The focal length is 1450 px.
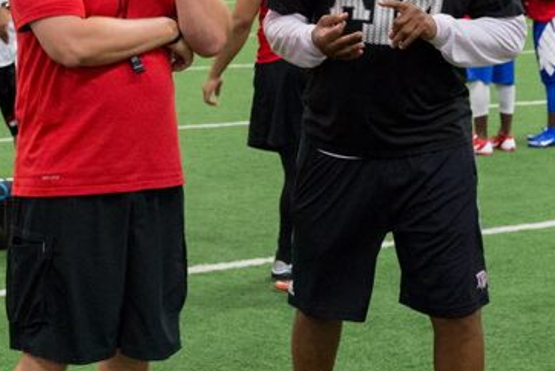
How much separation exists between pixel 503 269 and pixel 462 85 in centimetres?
321

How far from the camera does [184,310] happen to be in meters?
6.85

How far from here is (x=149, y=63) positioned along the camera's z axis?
4.06 meters

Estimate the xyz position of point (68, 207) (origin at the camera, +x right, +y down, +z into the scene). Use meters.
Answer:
(-0.57, 0.06, 3.98)

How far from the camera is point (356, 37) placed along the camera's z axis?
423 centimetres

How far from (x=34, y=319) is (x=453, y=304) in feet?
4.12

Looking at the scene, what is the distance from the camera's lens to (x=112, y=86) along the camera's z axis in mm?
3971

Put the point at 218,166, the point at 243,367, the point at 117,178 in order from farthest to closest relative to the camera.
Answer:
the point at 218,166 → the point at 243,367 → the point at 117,178

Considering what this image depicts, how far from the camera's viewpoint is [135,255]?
410 centimetres

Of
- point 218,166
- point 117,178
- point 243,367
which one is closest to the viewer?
point 117,178

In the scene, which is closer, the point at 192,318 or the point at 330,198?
the point at 330,198

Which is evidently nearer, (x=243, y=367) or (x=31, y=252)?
(x=31, y=252)

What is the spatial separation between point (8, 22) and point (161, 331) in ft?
15.3

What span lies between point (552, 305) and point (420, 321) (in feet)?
2.25

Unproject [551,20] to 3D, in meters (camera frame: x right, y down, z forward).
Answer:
(2.23, -1.34, 11.80)

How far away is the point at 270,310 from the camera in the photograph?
22.6 feet

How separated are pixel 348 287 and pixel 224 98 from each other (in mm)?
10263

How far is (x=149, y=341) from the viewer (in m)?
4.17

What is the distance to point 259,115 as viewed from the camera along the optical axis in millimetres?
7016

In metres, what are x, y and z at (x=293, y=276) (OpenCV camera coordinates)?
(0.05, 0.29, 4.69)

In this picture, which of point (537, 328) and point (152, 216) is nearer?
point (152, 216)

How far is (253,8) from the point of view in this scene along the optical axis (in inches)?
256

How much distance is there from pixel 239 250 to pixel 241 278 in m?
0.65
